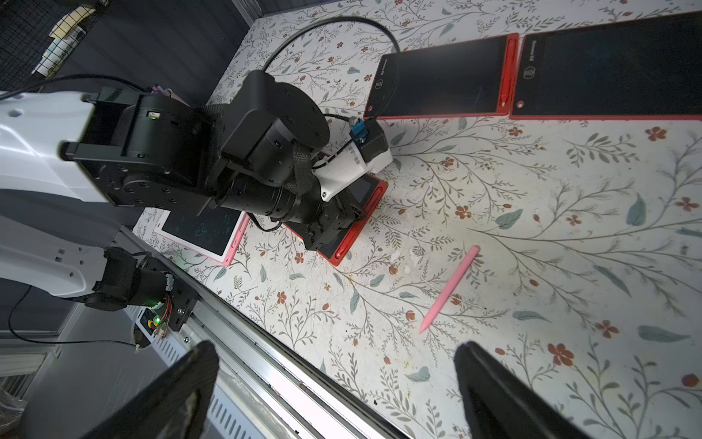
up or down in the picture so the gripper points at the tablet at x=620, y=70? The answer is up.
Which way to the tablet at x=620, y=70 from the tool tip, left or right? Confirmed: right.
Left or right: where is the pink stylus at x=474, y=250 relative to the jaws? Going by the photo, right.
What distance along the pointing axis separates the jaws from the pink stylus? 18.7 centimetres or so.
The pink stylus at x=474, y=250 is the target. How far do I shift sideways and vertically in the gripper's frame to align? Move the gripper 16.0 centimetres right and 8.1 centimetres down.
